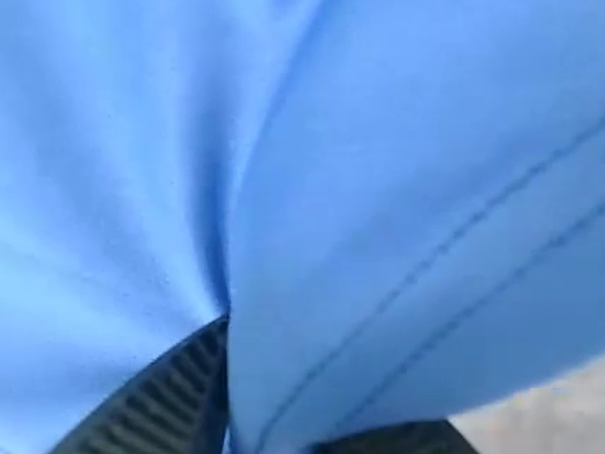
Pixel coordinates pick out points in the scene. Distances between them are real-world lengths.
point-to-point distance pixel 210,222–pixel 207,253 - 0.008 metres
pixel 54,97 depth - 0.135 metres
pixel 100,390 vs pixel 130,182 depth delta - 0.028 metres
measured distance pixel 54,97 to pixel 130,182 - 0.023 metres
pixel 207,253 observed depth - 0.146 metres
